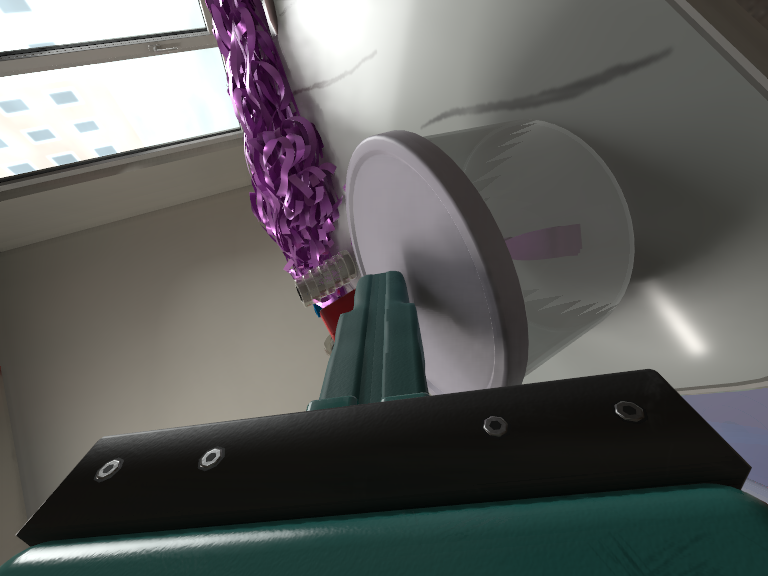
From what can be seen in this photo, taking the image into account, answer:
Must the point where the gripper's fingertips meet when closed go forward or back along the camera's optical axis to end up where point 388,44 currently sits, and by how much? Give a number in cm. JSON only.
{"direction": "forward", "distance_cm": 6.5}

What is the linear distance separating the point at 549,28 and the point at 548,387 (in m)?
0.134

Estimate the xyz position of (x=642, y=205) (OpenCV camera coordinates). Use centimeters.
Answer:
(9.0, -2.9, 11.9)

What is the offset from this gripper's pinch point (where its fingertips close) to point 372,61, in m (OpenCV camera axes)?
(-0.008, -0.163, 0.089)

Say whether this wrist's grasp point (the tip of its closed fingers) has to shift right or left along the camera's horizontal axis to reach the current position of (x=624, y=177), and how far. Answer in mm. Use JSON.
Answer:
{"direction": "right", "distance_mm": 85}

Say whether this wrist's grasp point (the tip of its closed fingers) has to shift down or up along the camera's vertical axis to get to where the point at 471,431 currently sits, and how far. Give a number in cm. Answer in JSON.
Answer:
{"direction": "down", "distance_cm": 2.2}

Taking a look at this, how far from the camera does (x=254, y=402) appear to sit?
9.037 ft

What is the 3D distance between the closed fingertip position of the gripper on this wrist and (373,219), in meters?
0.035

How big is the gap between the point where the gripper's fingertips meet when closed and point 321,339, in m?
2.970

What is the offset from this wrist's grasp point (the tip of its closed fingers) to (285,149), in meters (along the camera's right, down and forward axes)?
(-0.113, -0.160, 0.237)

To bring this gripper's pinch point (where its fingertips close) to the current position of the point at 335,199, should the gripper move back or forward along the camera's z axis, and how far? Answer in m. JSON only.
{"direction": "forward", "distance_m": 0.297}

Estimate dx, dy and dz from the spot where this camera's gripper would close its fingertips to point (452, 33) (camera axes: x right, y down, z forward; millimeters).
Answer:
(34, -127, 14)

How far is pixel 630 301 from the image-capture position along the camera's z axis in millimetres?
136

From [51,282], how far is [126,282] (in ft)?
1.804

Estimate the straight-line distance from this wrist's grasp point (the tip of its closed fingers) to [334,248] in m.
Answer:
0.418

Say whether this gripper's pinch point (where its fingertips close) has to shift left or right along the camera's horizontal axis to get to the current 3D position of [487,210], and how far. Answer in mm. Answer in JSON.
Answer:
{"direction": "right", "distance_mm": 29}

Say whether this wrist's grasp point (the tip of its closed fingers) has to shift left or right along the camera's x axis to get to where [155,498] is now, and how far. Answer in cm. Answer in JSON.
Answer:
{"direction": "left", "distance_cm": 3.8}

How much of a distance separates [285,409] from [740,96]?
3017 millimetres

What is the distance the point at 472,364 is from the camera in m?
0.125

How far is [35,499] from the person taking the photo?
230.3 centimetres
